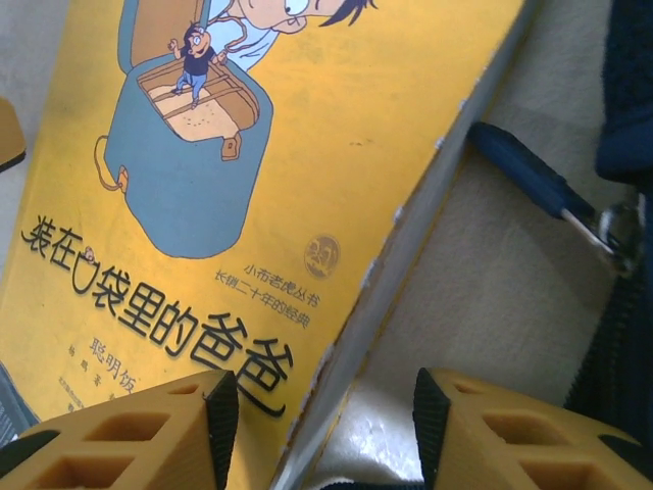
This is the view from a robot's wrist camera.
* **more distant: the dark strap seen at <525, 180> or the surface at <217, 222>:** the surface at <217, 222>
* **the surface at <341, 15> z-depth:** 90 mm
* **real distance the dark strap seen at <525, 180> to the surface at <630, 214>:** 19 mm
